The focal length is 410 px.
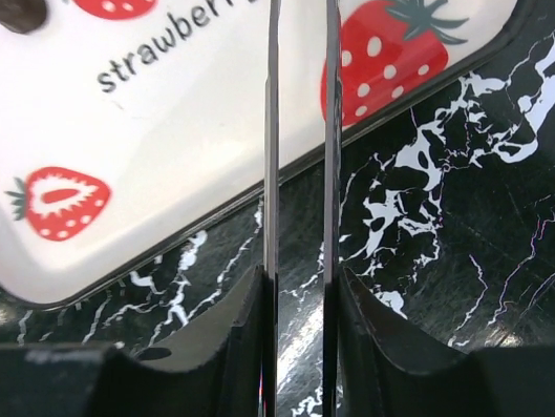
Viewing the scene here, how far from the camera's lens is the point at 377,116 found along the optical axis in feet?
0.689

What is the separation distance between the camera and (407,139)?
0.222 m

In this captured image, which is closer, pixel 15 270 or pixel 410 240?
pixel 410 240

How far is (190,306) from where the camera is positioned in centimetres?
25.6

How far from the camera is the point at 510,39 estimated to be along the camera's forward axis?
0.641 feet

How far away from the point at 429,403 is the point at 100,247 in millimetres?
248

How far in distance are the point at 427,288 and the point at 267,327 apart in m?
0.131

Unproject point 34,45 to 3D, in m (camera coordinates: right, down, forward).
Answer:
(-0.145, -0.097, 0.257)

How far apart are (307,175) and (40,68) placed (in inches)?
6.85

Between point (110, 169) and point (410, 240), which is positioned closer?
point (410, 240)

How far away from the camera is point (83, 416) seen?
0.109 ft

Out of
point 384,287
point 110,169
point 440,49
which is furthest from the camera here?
point 110,169

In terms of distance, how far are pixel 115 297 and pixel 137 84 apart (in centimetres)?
13.2

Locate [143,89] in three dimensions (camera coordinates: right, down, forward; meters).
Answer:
(-0.078, -0.069, 0.246)

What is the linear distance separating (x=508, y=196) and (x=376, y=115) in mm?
85

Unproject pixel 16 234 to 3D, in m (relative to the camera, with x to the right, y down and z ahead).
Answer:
(-0.166, 0.017, 0.270)

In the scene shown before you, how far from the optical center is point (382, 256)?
23.0cm

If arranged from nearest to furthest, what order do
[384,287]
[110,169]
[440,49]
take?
[440,49] → [384,287] → [110,169]

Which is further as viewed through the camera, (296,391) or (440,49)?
(296,391)

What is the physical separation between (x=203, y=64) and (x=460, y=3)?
5.54 inches

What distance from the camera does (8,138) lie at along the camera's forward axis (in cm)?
26.6

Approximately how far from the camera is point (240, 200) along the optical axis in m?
0.231

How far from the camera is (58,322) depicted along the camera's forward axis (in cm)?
27.6
